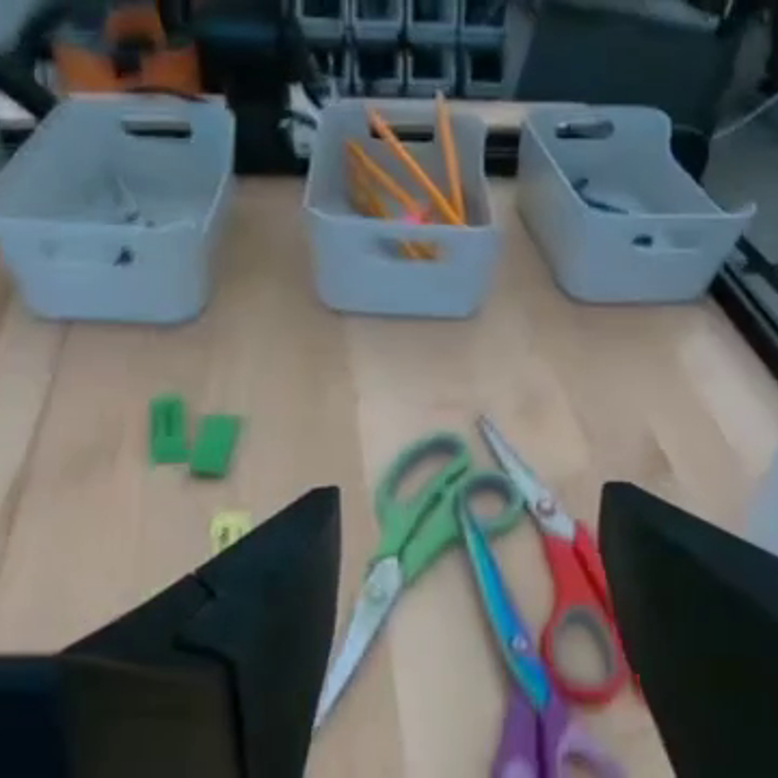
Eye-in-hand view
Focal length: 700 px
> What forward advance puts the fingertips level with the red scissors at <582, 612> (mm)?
192 mm.
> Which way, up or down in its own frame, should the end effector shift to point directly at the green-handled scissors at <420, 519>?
Down.
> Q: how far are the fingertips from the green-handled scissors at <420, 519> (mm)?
274 mm.
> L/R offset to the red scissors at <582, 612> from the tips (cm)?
Right: 8.0 cm.
